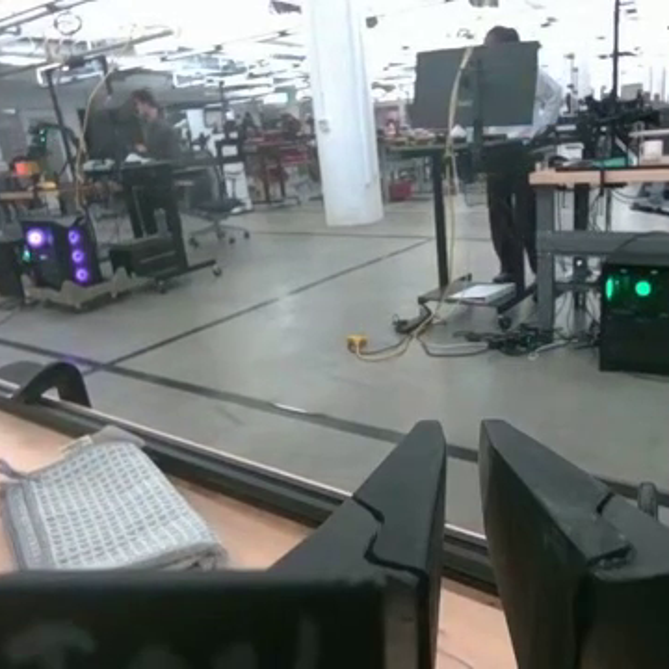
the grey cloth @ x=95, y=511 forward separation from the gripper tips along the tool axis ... 23cm.
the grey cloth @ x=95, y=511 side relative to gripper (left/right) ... Left.
